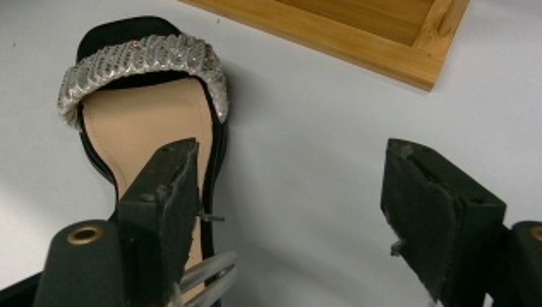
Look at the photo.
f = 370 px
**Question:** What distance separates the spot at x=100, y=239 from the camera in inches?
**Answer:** I'd say 2.6 inches.

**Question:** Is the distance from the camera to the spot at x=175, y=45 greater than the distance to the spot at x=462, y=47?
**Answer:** no

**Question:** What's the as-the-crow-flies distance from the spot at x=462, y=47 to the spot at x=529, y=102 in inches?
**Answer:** Just about 2.0 inches.

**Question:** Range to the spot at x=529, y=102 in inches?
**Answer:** The spot at x=529, y=102 sits about 8.6 inches away.

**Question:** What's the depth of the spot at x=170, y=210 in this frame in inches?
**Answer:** 3.0 inches.

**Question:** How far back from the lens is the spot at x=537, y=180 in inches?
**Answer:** Looks like 7.9 inches.

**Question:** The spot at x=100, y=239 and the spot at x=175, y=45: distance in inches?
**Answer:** I'd say 5.9 inches.

